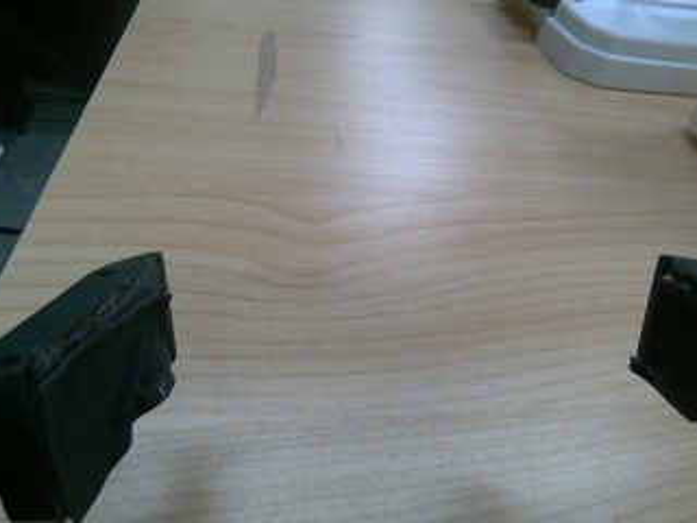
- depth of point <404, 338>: 170 mm.
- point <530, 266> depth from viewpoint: 205 mm.
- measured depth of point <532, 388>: 162 mm.
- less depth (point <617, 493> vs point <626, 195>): Point <617, 493>.
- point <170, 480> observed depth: 129 mm.
